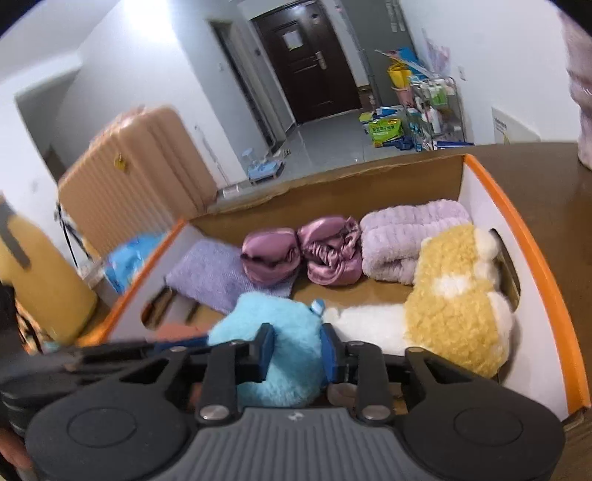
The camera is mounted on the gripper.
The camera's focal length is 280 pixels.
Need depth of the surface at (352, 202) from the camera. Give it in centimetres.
25.7
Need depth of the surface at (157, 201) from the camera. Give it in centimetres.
37.7
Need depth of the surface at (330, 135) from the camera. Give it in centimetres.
312.6
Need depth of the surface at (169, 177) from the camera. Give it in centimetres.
37.8
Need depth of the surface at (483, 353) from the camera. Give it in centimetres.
9.9
